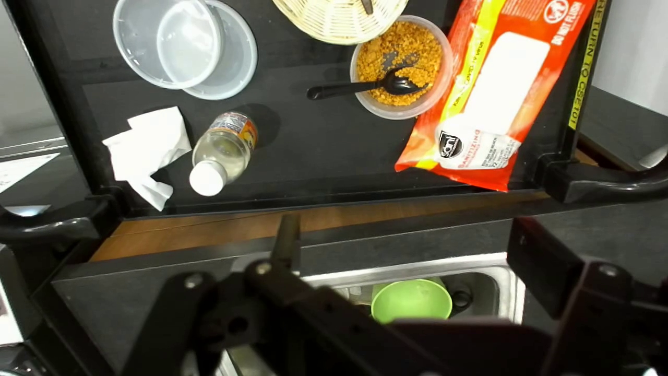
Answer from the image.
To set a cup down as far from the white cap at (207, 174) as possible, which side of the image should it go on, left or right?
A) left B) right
B

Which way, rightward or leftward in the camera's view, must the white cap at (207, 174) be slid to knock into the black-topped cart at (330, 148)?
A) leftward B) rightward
B

